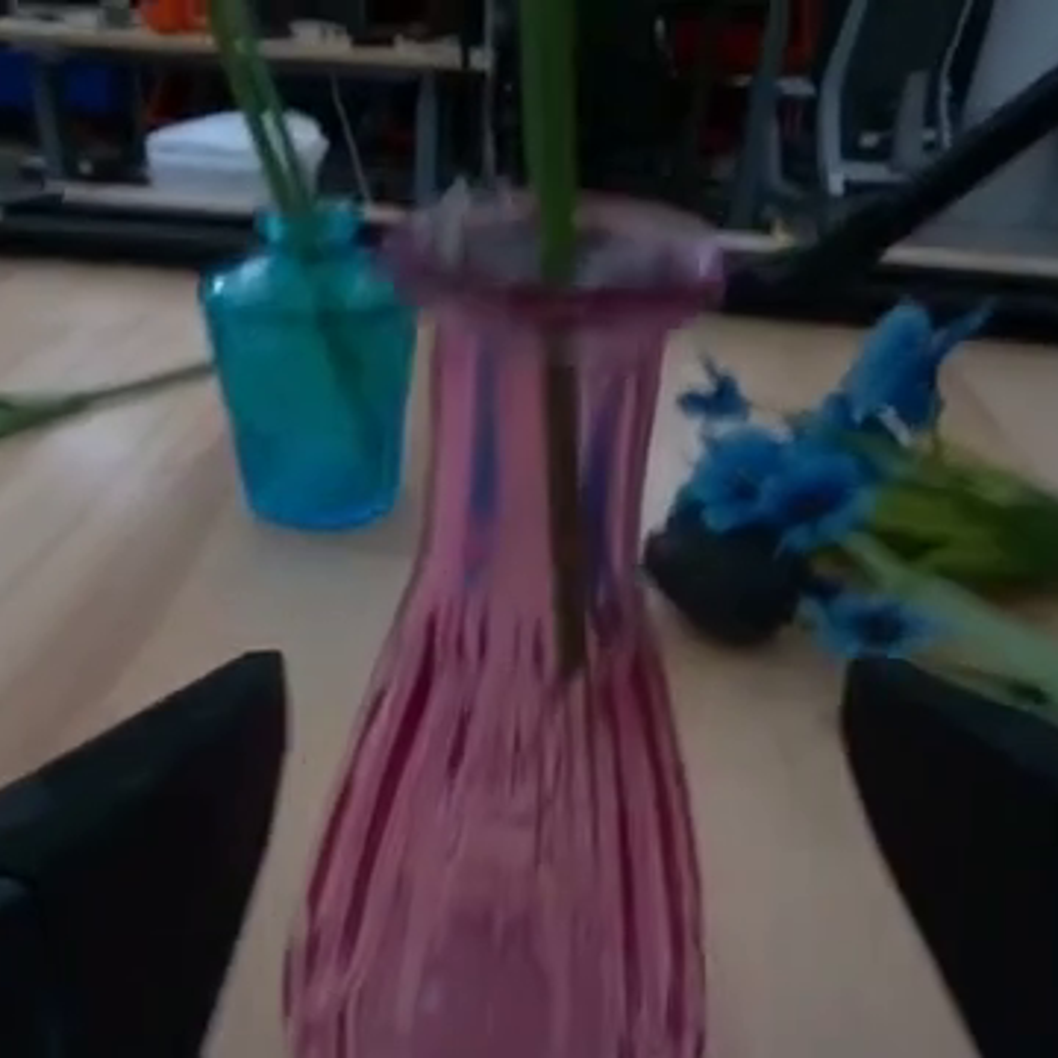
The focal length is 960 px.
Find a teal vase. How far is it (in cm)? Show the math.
Location: (307, 312)
Edge pixels: (287, 218), (355, 524)
Apparent size = sqrt((355 - 287)^2 + (524 - 218)^2) = 313 px
Physical size ≈ 9.9 cm
Depth = focal length * physical size / apparent size = 960 * 9.9 / 313 = 30.4 cm
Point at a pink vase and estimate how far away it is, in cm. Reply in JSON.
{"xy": [498, 941], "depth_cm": 12.1}
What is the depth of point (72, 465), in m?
0.350
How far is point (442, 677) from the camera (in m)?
0.116
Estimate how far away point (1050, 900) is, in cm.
7.4
